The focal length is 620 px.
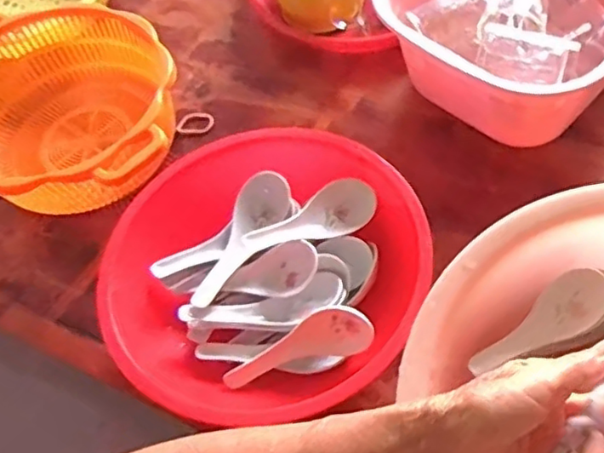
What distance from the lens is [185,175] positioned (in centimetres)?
55.1

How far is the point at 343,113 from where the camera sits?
2.138ft

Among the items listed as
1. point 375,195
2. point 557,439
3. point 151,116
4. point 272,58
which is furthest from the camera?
point 272,58

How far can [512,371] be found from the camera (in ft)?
1.082

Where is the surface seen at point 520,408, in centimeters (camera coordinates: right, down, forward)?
(11.7, 9.7, 31.1)

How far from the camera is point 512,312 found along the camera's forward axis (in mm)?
451

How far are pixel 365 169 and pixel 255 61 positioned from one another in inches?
10.13

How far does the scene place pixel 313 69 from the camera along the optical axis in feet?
2.273

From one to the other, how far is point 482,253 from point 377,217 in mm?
130

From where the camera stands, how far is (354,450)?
1.087 feet

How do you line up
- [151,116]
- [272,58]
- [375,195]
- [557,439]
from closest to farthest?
[557,439], [375,195], [151,116], [272,58]

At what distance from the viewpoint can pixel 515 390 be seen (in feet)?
1.032

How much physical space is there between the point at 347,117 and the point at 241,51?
0.171 m

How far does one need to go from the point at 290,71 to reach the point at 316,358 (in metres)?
0.346

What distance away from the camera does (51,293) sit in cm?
60.6

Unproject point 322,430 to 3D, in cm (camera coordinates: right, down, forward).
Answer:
(1.2, 11.4, 34.0)

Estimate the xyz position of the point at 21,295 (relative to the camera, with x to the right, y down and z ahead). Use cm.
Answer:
(-25.0, 6.5, 60.9)

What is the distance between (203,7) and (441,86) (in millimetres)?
349

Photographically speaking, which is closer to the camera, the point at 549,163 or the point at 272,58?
the point at 549,163

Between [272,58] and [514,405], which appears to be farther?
[272,58]

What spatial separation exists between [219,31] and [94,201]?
257mm

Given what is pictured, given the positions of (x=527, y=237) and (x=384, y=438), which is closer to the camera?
(x=384, y=438)

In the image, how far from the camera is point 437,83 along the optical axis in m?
0.565
